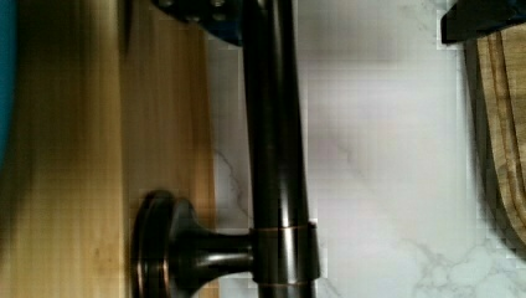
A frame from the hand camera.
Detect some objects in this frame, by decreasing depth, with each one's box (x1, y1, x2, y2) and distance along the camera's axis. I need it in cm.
- wooden board: [476, 25, 526, 242], 21.7 cm
- dark bronze towel bar: [132, 0, 320, 298], 12.4 cm
- wooden board: [0, 0, 215, 298], 10.4 cm
- blue plastic object: [0, 0, 16, 169], 8.1 cm

